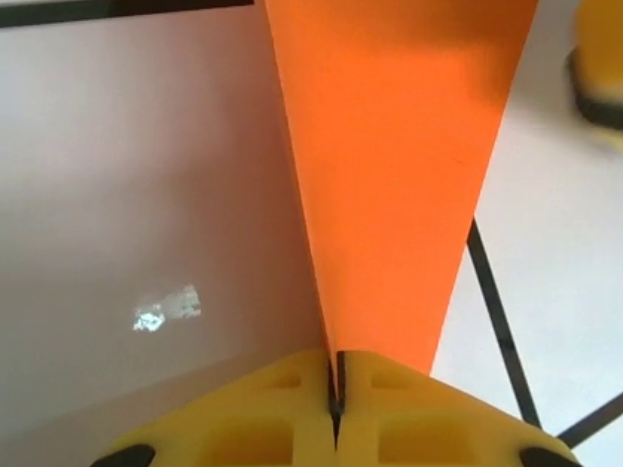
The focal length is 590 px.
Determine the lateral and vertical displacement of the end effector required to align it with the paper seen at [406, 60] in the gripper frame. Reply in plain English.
It's 1.4 cm right and 3.9 cm up.

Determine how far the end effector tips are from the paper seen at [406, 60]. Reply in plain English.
Approximately 6.3 cm.

